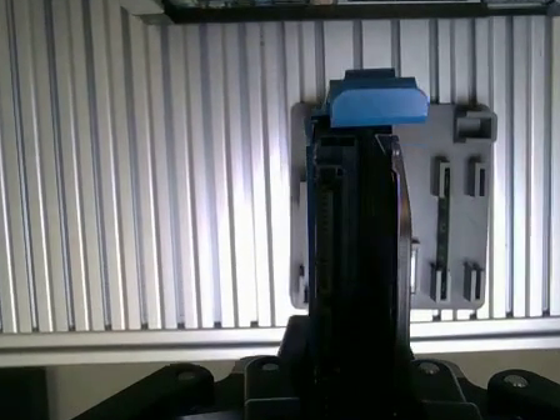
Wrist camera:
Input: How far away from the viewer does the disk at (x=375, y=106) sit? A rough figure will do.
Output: About 117 mm.
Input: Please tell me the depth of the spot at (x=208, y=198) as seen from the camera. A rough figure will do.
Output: About 534 mm.
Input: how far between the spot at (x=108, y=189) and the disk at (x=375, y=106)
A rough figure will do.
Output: About 464 mm.
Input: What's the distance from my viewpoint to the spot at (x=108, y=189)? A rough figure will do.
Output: About 533 mm.
